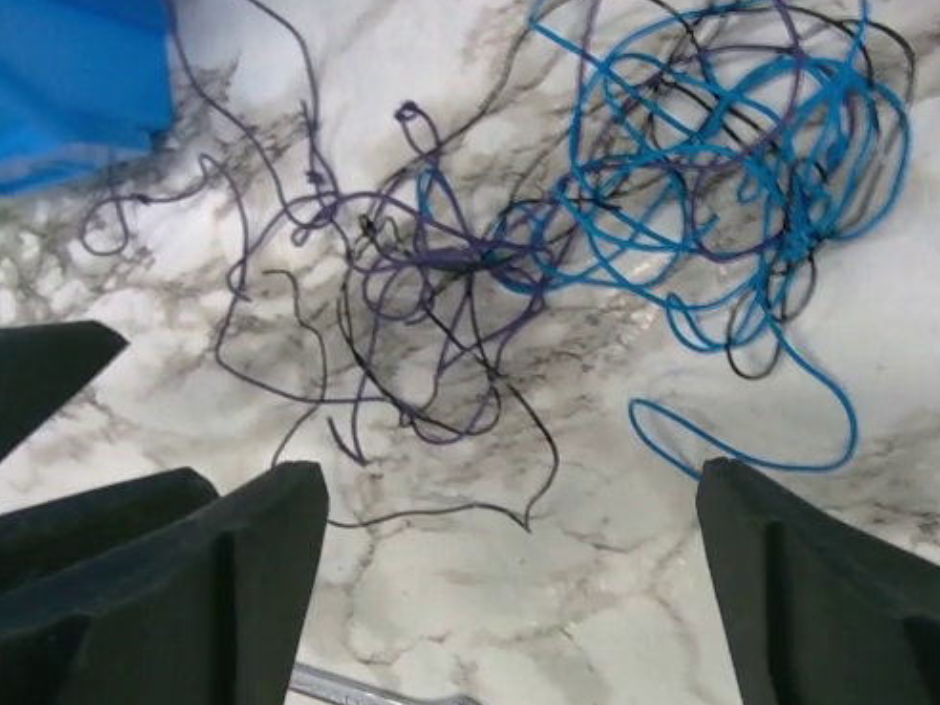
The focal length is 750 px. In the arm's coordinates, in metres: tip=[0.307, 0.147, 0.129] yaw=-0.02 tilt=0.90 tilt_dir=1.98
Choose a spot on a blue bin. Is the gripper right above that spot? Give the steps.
Blue bin: pixel (46, 10)
Going straight down, the gripper lands at: (686, 410)
Error right in the image ≈ -0.237 m
Error up in the image ≈ 0.155 m
Image right, in the arm's axes = (cos(yaw), sin(yaw)) = (cos(-0.02), sin(-0.02)) = (1.000, -0.020)
Image up, in the arm's axes = (-sin(yaw), cos(yaw)) = (0.020, 1.000)
Move = error right × image right + error up × image up = -0.237 × (1.000, -0.020) + 0.155 × (0.020, 1.000) = (-0.234, 0.160) m
New position = tip + move = (0.307, 0.147) + (-0.234, 0.160) = (0.073, 0.307) m
Distance to move = √((-0.234)² + 0.160²) = 0.283 m
Lined up (within 0.02 m)? 0.283 ≥ 0.02, so no
